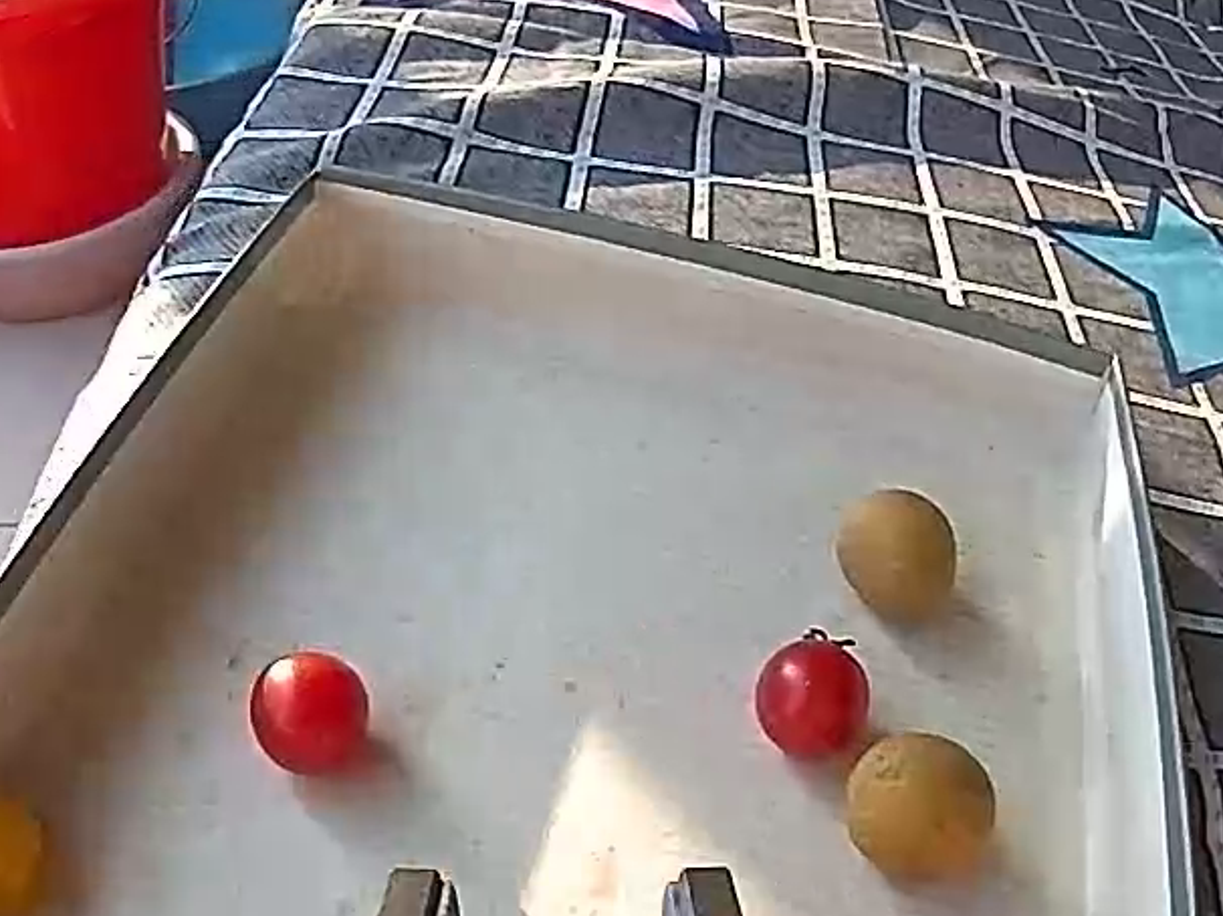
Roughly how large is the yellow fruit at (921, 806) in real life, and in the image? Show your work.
Real size ≈ 2.6 cm
Edge pixels: (921, 733), (921, 880)
Size in the image = 880 - 733 = 147 px
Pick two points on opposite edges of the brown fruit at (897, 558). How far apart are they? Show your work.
Real size ≈ 2.7 cm
Edge pixels: (897, 489), (897, 620)
Size in the image = 620 - 489 = 131 px
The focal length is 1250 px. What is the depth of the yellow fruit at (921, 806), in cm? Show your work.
Depth = focal length × real size / size in the image = 1250 × 2.6 / 147 = 22.1 cm
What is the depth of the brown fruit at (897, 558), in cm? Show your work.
Depth = focal length × real size / size in the image = 1250 × 2.7 / 131 = 25.8 cm
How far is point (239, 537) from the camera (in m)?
0.258
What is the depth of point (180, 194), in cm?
122.2
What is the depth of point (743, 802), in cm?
22.6
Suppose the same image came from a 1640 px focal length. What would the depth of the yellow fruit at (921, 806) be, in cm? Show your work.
Depth = focal length × real size / size in the image = 1640 × 2.6 / 147 = 29.0 cm
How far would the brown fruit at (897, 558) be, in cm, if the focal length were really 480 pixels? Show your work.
Depth = focal length × real size / size in the image = 480 × 2.7 / 131 = 9.9 cm
